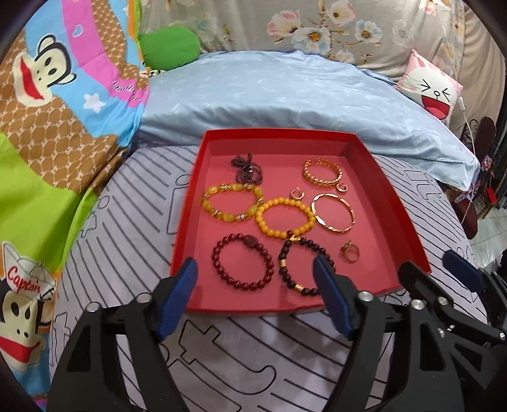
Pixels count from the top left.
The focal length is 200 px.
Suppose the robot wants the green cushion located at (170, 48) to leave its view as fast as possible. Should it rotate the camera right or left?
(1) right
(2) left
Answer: 1
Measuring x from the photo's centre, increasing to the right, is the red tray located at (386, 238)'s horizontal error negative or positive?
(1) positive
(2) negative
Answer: 1
